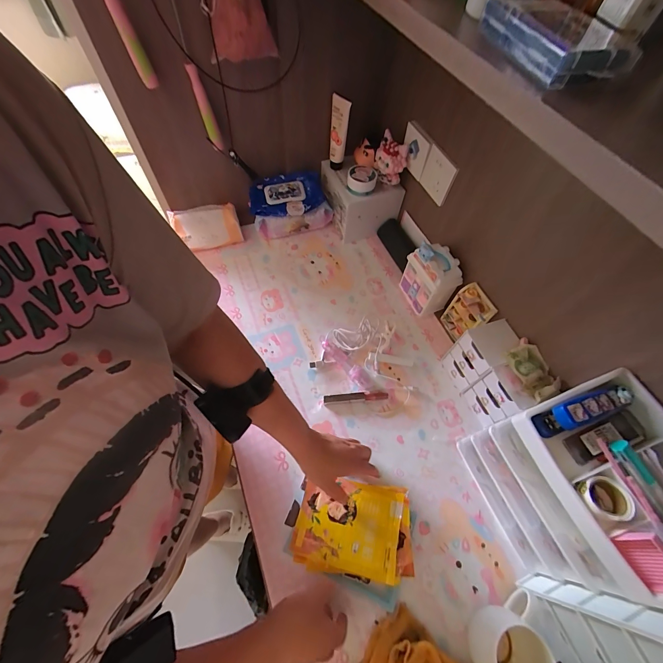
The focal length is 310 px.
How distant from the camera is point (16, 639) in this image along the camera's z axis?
0.152m

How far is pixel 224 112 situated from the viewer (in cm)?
62.0

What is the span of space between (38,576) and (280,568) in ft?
1.352

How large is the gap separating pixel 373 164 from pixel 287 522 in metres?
0.761

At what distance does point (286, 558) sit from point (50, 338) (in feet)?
1.606

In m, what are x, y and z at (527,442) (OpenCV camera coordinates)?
(0.258, 0.147, 0.412)

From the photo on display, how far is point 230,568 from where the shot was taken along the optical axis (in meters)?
1.078

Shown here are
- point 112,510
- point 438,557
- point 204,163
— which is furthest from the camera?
point 204,163

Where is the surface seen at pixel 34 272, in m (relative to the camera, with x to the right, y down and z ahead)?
(-0.154, -0.030, 0.162)

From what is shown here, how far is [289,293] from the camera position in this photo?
744mm

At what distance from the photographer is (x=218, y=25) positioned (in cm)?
50.7

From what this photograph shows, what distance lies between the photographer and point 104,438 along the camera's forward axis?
0.638ft

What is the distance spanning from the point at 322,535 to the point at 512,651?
0.302 metres

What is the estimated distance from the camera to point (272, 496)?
0.534 metres

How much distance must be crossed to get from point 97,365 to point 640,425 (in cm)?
58.5

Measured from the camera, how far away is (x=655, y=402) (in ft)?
1.280

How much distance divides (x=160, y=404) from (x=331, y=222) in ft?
2.324

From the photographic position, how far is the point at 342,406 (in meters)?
0.619

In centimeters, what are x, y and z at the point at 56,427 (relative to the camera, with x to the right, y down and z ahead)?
(-15.1, 5.2, 17.2)

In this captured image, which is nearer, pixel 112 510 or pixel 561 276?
pixel 112 510

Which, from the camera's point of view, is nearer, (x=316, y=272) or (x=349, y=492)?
(x=349, y=492)

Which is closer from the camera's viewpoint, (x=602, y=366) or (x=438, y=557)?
(x=602, y=366)

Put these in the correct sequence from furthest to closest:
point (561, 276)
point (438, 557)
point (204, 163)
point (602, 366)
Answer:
point (204, 163)
point (561, 276)
point (438, 557)
point (602, 366)
